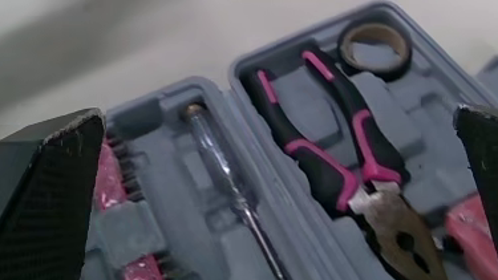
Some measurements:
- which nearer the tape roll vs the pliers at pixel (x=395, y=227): pliers
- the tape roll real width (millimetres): 44
